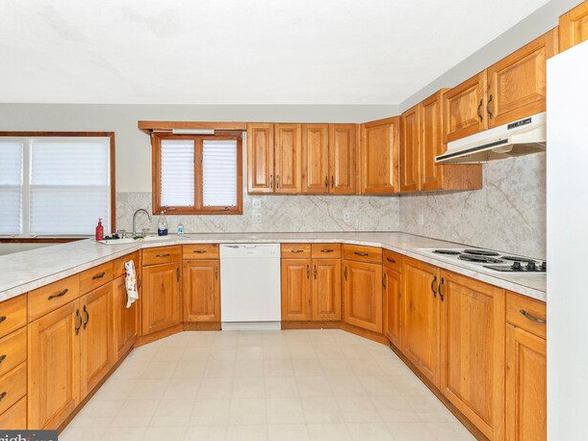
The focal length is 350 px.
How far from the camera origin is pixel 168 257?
134 inches

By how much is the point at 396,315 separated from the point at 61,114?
4164mm

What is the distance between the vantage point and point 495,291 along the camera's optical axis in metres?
1.68

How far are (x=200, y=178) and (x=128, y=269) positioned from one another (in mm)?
1635

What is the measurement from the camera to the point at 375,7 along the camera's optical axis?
2117 millimetres

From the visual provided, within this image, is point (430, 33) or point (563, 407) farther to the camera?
point (430, 33)

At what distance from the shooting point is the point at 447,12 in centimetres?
220

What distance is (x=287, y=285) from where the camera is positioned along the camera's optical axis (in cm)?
359

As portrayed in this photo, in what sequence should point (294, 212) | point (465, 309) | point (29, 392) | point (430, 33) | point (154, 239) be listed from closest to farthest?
point (29, 392), point (465, 309), point (430, 33), point (154, 239), point (294, 212)

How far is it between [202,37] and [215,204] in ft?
6.72

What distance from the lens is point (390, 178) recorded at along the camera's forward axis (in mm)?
3570

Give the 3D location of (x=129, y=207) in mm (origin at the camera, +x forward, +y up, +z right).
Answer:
(4057, 149, -1898)

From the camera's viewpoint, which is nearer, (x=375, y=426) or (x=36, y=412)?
(x=36, y=412)

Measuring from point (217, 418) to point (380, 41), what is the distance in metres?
2.72

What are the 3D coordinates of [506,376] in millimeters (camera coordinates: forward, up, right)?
(1596, -705, 958)

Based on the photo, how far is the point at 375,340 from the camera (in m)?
3.28

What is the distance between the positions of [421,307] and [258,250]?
1.70 m

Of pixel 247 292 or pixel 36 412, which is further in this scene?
pixel 247 292

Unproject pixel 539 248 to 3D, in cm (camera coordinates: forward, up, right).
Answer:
(212, -17, 146)

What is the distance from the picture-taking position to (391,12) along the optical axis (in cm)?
217

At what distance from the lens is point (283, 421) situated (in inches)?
80.2

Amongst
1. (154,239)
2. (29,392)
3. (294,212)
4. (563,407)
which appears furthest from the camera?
(294,212)

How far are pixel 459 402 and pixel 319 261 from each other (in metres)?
1.84
